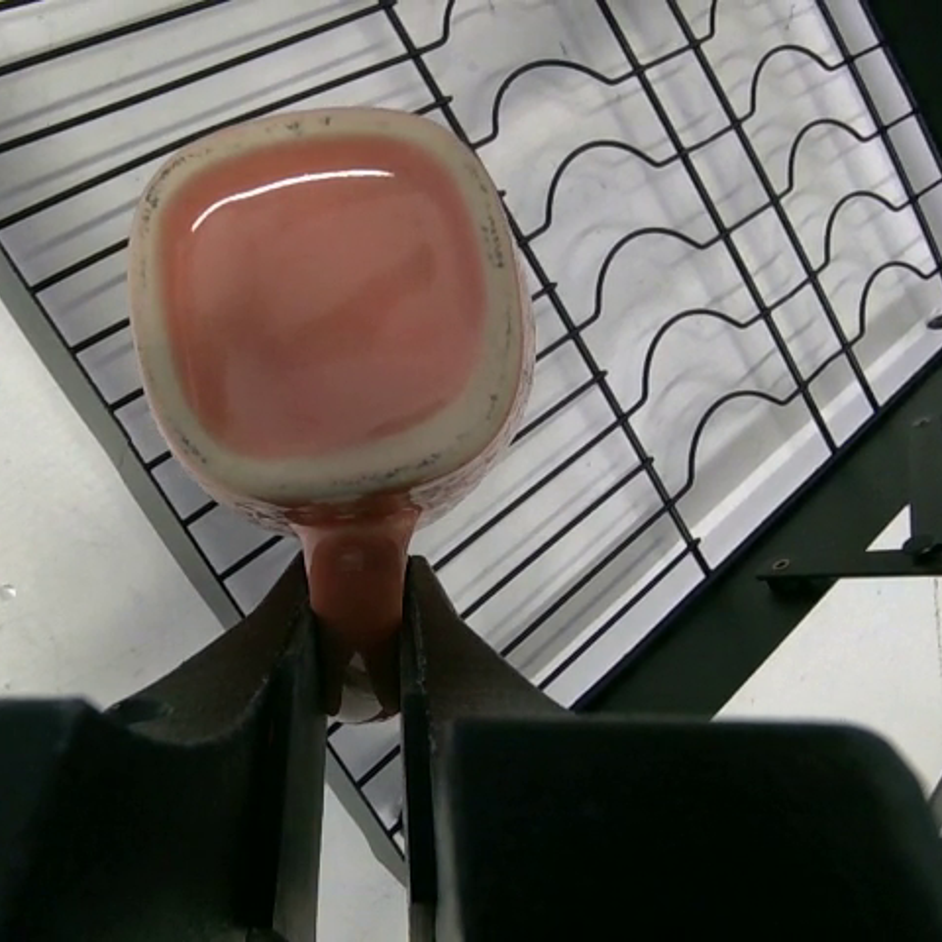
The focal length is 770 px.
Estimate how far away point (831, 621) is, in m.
0.340
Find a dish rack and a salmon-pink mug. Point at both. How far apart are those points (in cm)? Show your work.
Dish rack: pixel (744, 236), depth ≈ 31.0 cm
Salmon-pink mug: pixel (334, 314), depth ≈ 9.0 cm
Gap across the image ≈ 16.8 cm
Depth gap = 31.0 - 9.0 = 22.0 cm
Straight-line distance = sqrt(gap across the image^2 + depth gap^2) = sqrt(16.8^2 + 22.0^2) = 27.7 cm
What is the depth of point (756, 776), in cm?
3.2
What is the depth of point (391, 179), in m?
0.090
